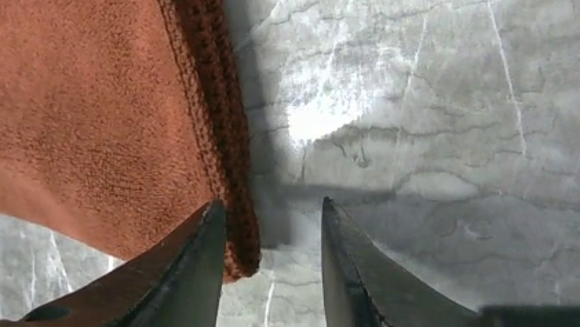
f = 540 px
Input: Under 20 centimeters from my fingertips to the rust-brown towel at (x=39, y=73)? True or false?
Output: True
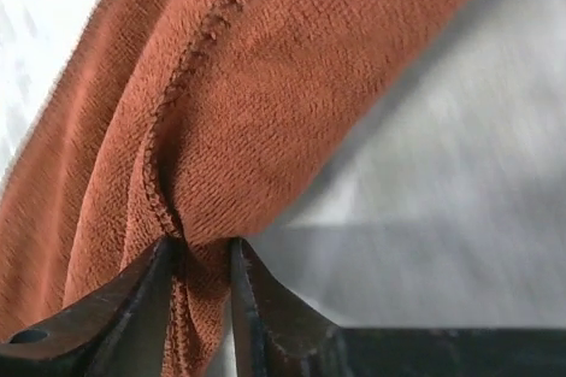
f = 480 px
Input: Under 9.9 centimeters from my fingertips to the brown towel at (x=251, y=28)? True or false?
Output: True
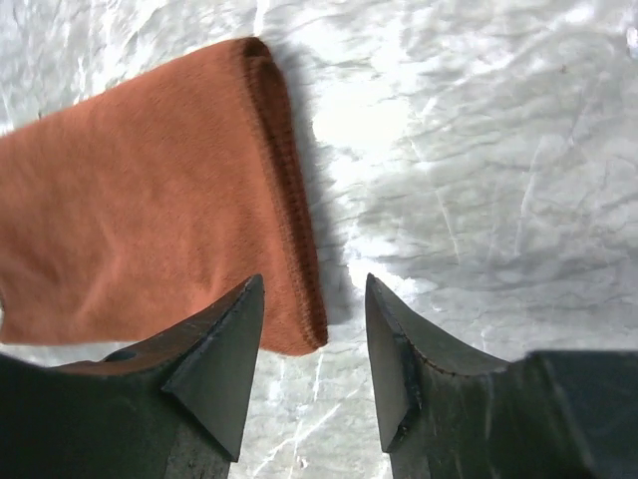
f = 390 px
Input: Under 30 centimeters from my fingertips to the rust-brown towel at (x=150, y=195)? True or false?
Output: True
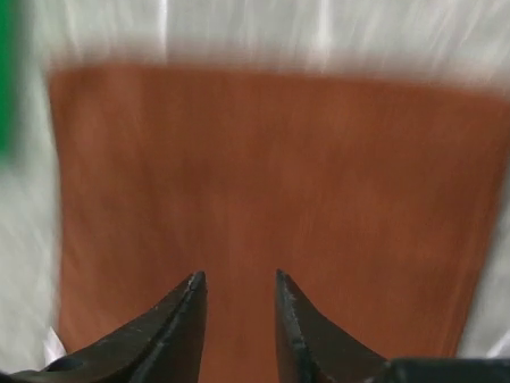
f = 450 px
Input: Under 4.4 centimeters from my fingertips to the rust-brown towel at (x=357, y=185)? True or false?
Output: False
